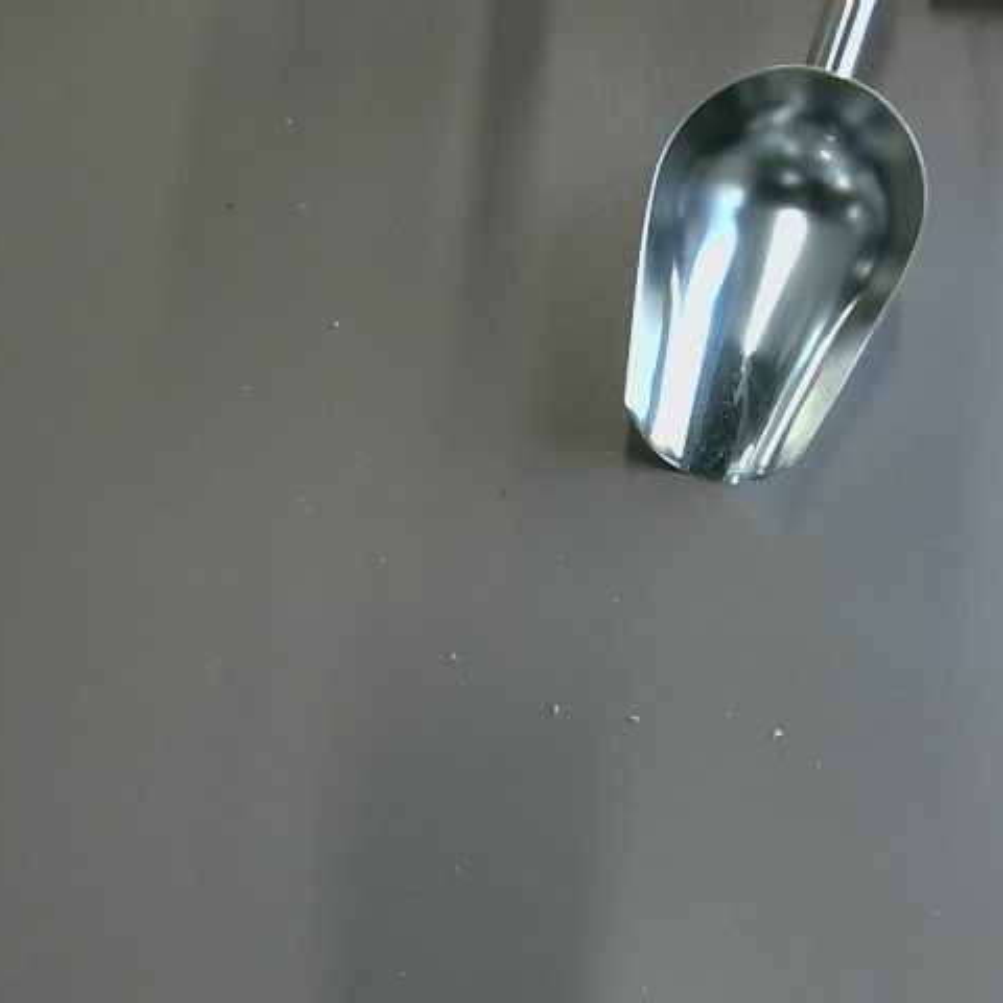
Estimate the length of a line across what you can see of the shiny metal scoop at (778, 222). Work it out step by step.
Real size ≈ 14.8 cm
Edge pixels: (661, 457), (850, 79)
Size in pixels = √((850 − 661)² + (457 − 79)²) = 423 px
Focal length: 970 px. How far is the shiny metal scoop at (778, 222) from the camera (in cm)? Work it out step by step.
Depth = focal length × real size ÷ size in pixels = 970 × 14.8 ÷ 423 = 33.9 cm
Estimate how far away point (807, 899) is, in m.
0.336
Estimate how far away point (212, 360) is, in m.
0.384
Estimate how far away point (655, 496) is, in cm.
36.6
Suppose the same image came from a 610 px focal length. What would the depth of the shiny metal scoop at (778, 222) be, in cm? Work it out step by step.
Depth = focal length × real size ÷ size in pixels = 610 × 14.8 ÷ 423 = 21.3 cm
